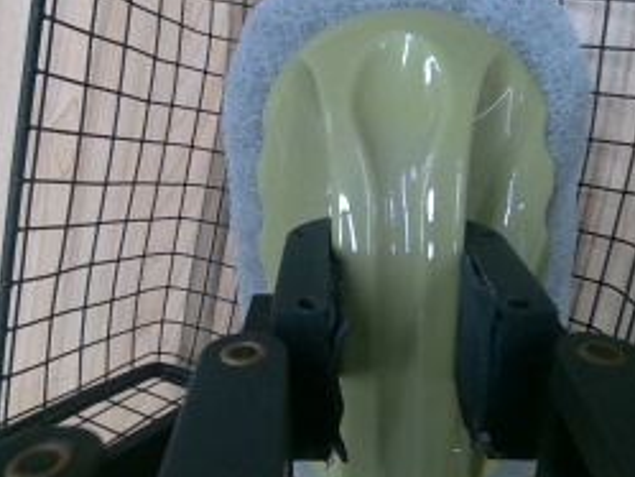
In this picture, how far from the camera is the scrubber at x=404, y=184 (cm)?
9 centimetres

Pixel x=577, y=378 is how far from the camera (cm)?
7 centimetres

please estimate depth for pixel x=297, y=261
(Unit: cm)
9 centimetres

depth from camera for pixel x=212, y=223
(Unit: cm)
21 centimetres

